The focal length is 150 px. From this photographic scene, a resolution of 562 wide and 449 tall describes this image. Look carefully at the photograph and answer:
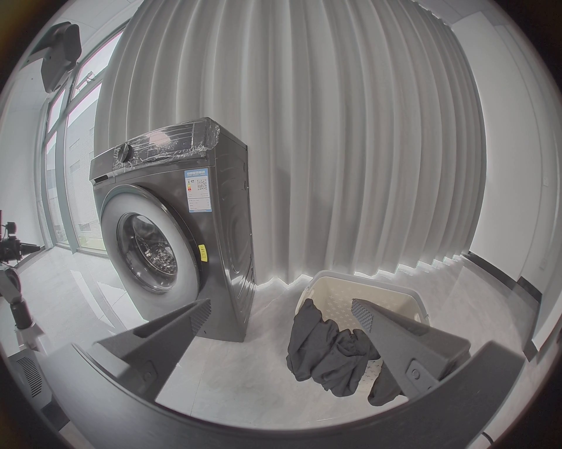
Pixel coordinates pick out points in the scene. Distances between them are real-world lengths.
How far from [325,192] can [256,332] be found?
2.606 ft

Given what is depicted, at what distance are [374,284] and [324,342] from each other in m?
0.294

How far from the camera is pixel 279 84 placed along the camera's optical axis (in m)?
0.620

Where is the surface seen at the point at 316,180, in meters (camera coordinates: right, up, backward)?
(0.196, 0.241, -0.808)

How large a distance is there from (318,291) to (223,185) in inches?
18.97

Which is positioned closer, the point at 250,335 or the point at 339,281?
the point at 339,281

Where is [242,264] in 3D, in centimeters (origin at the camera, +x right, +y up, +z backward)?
(-16.3, -17.3, -62.8)

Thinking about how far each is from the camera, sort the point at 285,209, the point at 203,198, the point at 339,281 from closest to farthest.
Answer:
the point at 203,198
the point at 339,281
the point at 285,209

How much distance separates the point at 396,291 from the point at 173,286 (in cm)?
77.0

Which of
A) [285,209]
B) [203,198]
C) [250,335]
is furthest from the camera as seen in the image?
[285,209]

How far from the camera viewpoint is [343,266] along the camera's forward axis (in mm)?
948

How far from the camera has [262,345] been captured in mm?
561

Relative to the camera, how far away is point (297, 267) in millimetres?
957

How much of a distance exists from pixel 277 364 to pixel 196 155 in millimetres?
773

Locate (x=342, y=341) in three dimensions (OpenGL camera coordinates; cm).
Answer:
(13.6, -26.1, -27.1)

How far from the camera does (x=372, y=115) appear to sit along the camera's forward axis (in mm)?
631

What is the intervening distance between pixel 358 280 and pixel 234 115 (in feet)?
3.196

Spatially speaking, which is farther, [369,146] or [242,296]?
[369,146]

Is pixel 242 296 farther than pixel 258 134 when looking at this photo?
No

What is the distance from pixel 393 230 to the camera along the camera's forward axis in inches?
35.43

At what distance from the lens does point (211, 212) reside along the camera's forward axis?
370 millimetres

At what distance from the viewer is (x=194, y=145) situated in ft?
1.006

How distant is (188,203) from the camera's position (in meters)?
0.360
